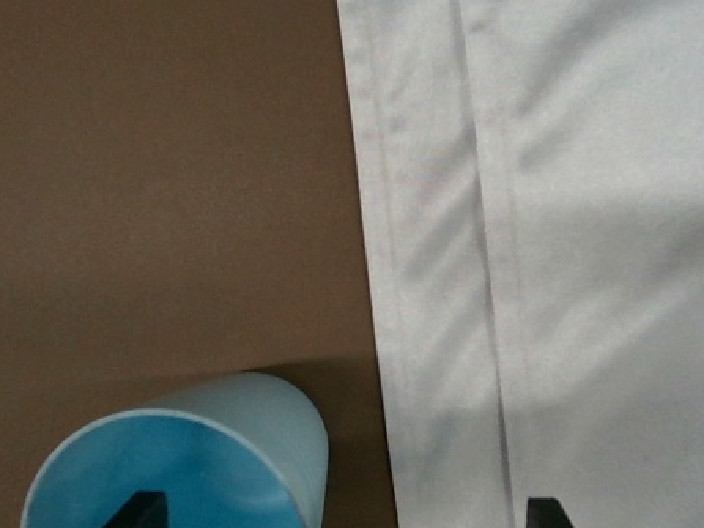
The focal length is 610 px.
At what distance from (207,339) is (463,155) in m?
0.117

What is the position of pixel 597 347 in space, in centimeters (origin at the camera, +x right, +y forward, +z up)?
(8.8, 21.3, -3.0)

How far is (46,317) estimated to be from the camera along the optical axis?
0.241m

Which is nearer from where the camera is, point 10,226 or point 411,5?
point 411,5

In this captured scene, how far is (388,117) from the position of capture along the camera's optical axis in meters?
0.219

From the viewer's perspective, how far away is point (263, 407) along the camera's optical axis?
18.7 cm

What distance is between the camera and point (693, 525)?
8.37 inches

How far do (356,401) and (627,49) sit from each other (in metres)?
0.157

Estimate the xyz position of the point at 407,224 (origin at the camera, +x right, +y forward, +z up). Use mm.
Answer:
(20, 220, 14)

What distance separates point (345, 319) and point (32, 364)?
125mm

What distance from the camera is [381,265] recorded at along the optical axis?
0.222 metres

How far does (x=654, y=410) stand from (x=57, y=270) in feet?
0.751

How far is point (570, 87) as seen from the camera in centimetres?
20.9

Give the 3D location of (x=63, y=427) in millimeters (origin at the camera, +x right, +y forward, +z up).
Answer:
(-113, 243, -65)

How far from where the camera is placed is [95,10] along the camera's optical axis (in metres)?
0.230

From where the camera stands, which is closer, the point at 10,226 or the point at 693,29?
the point at 693,29

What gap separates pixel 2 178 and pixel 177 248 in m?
0.072

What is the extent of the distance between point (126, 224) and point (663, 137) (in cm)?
19.6

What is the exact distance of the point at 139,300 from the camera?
0.773 feet

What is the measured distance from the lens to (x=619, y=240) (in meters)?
0.210

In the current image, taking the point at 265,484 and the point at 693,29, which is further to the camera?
the point at 265,484
